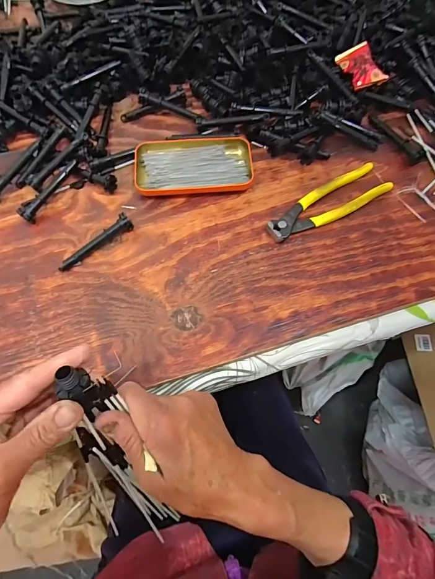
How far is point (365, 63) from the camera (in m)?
0.47
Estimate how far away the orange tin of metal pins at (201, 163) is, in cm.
43.1
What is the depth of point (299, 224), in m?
0.41
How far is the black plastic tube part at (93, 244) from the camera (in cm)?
38.8
